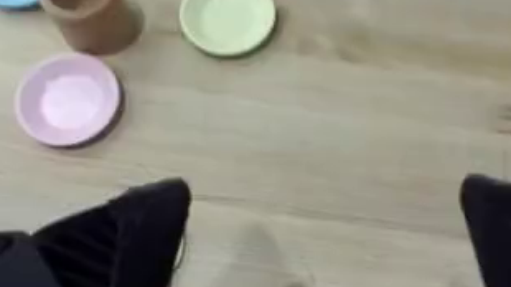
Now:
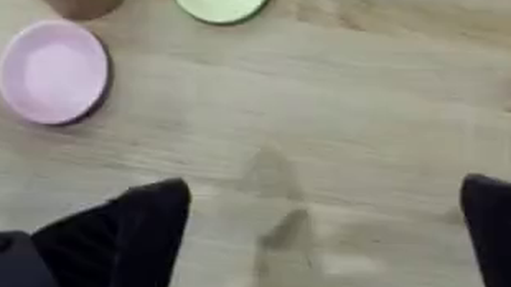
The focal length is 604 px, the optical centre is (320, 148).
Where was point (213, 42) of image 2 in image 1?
[220, 73]
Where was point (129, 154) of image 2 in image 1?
[137, 175]
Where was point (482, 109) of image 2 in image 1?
[473, 131]
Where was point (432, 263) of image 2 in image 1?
[435, 276]
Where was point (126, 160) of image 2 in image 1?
[132, 181]
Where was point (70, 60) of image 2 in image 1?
[83, 88]
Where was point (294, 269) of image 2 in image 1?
[297, 284]
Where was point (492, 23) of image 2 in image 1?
[477, 56]
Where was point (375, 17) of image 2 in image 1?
[369, 51]
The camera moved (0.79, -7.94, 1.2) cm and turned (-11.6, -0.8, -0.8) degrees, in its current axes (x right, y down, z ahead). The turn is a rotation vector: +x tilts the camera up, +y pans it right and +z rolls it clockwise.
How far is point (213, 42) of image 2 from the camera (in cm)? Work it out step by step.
Same point in image 1: (220, 73)
Lens distortion: small
With the camera's turn undone = (220, 73) rotated by (11.6, 0.8, 0.8) degrees = (226, -57)
Shift in y = -57 - 42 = -99 px
Pixels from centre = -57 - 148 = -205 px
Depth = (focal length · move down - pixels from centre · move ahead) / shift = (604 · (-7.94) - (-205) · 1.2) / (-99) = (-4795.76 - (-246)) / (-99) = -4549.76 / (-99) = 46.0 cm
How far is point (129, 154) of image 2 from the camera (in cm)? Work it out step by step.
Same point in image 1: (137, 175)
Lens distortion: small
With the camera's turn undone = (137, 175) rotated by (11.6, 0.8, 0.8) degrees = (145, 50)
Shift in y = 50 - 154 = -104 px
Pixels from centre = 50 - 148 = -98 px
Depth = (focal length · move down - pixels from centre · move ahead) / shift = (604 · (-7.94) - (-98) · 1.2) / (-104) = (-4795.76 - (-117.6)) / (-104) = -4678.16 / (-104) = 45.0 cm
